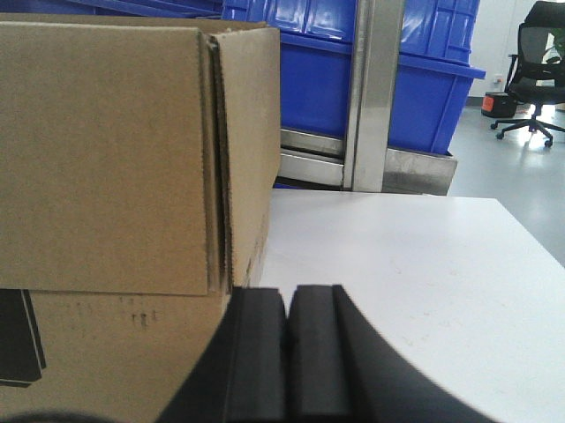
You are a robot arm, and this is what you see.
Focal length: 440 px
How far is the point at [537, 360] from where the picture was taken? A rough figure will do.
Looks like 15 inches.

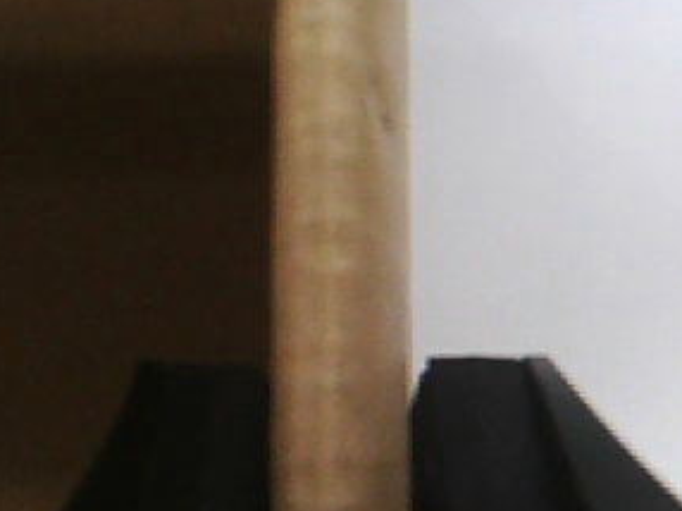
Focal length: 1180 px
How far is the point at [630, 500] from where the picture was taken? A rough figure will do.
Looks like 3 inches.

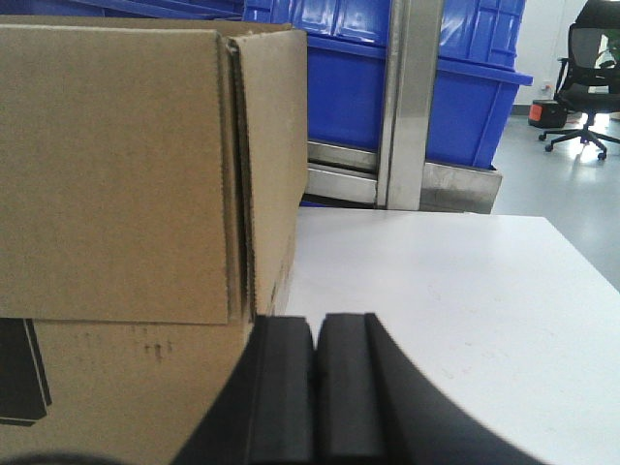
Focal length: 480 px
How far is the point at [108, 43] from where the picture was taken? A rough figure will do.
Looks like 8 inches.

